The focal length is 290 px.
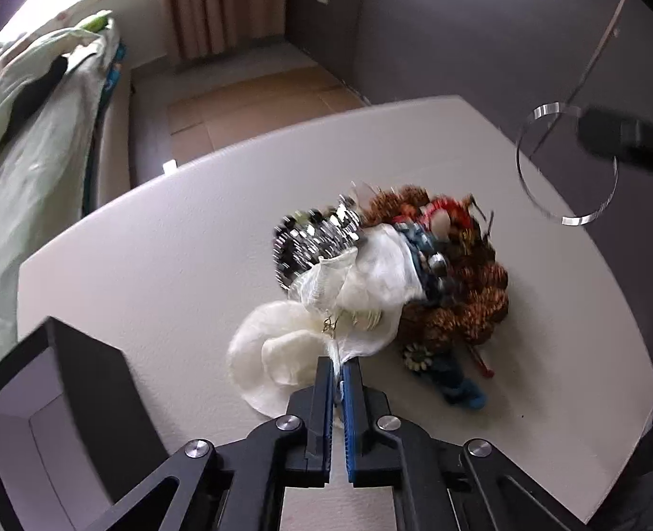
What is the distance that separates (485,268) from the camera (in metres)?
0.130

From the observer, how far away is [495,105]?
19.71 inches

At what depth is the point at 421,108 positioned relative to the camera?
0.223 m

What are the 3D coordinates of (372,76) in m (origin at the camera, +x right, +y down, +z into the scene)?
(0.147, -0.642, 0.835)

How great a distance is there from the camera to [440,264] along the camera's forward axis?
11.2 centimetres

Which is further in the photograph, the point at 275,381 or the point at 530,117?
the point at 530,117

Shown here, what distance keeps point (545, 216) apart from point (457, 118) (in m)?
0.115

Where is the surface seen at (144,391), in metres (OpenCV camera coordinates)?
(-0.089, 0.059, 0.112)

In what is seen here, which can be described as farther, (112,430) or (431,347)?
(431,347)

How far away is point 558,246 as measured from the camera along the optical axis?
0.544 ft

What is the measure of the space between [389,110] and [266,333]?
201mm

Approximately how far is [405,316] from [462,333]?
0.026 metres

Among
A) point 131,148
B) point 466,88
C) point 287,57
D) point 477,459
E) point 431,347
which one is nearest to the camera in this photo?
point 477,459

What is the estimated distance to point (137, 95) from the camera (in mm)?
980

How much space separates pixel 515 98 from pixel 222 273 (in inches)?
25.39

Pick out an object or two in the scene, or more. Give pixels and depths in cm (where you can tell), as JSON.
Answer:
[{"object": "white organza pouch", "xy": [285, 348], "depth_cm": 11.6}, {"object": "silver hoop", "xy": [566, 163]}]

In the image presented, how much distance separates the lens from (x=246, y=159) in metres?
0.181

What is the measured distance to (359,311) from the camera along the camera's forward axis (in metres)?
0.114
